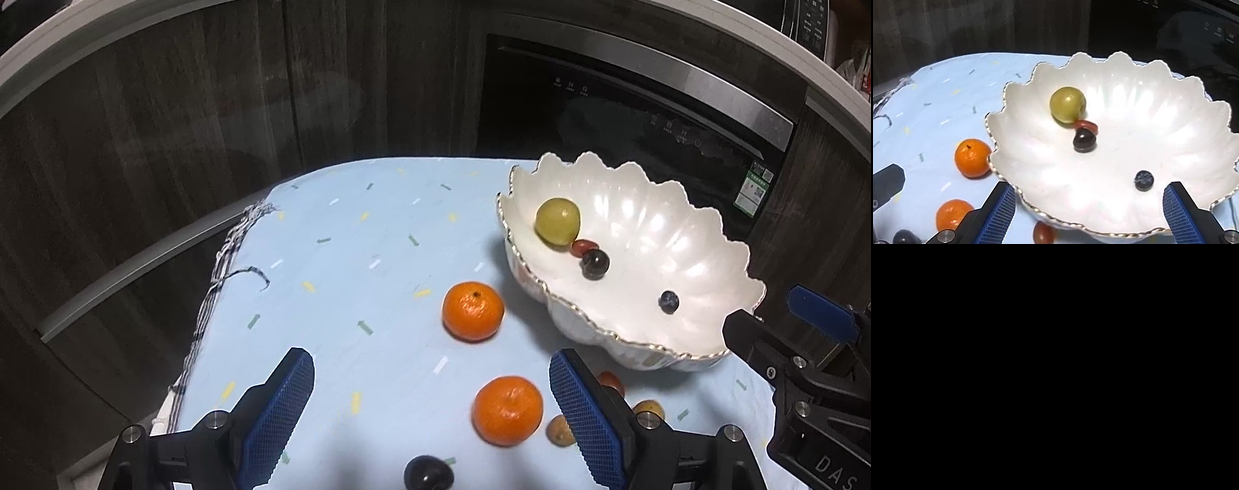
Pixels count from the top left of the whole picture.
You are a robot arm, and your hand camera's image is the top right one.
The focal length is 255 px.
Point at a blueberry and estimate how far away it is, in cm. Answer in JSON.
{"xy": [1143, 180], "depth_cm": 26.2}
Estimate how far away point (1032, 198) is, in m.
0.225
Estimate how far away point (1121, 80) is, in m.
0.377
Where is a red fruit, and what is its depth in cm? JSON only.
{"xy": [1043, 236], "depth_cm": 21.4}
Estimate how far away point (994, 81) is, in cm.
42.3
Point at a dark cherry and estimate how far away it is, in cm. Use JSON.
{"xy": [1084, 140], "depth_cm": 29.8}
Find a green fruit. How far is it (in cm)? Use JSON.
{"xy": [1067, 105], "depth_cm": 31.9}
